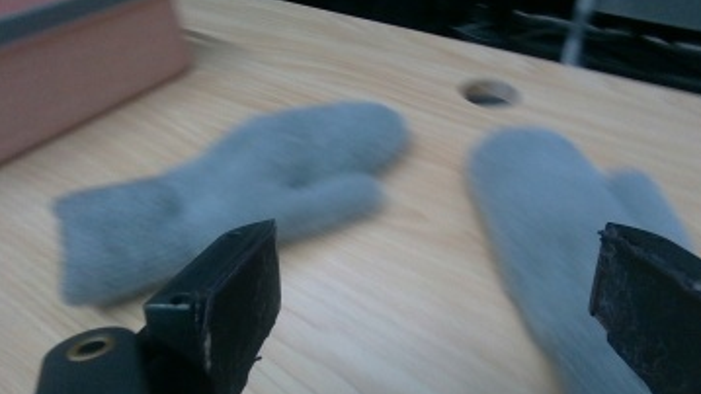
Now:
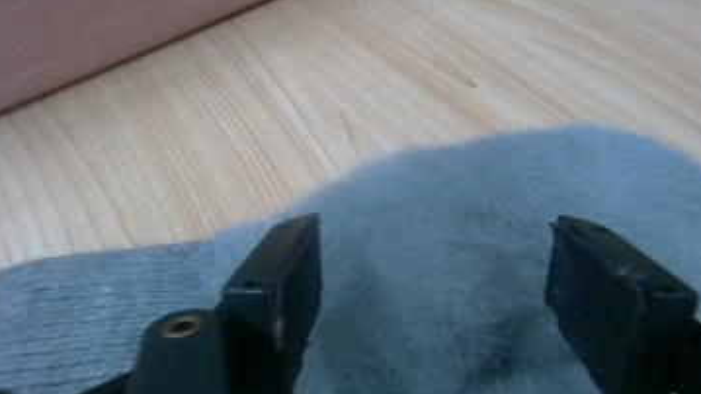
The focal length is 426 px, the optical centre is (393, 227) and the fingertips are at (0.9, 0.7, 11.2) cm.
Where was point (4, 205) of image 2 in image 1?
[18, 206]
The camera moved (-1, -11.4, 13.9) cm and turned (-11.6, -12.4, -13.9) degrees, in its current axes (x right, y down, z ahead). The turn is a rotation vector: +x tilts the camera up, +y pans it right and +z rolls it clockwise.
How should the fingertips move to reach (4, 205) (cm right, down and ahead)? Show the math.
In image 1: (18, 206)
Lens distortion: small
With the camera's turn undone = (18, 206) rotated by (11.6, 12.4, 13.9) degrees = (167, 56)
Parallax in x = 167 - 4 = 163 px
Pixels from centre = 167 - 393 = -226 px
Depth = (focal length × move right - pixels from centre × move ahead) / parallax = (426 × (-1) - (-226) × 13.9) / 163 = (-426 - (-3141.4)) / 163 = 2715.4 / 163 = 16.7 cm
Right of the camera = (x - centre x) × depth / focal length = (4 - 393) × 16.7 / 426 = -15.2 cm
Down from the camera = (y - centre y) × depth / focal length = (205 - 227) × 16.7 / 426 = -0.9 cm
From the fingertips = (right, down, depth) - fingertips = (-15.2, -0.9, 16.7) - (0.9, 0.7, 11.2) = (-16.1, -1.6, 5.5) cm
Between the fingers? no
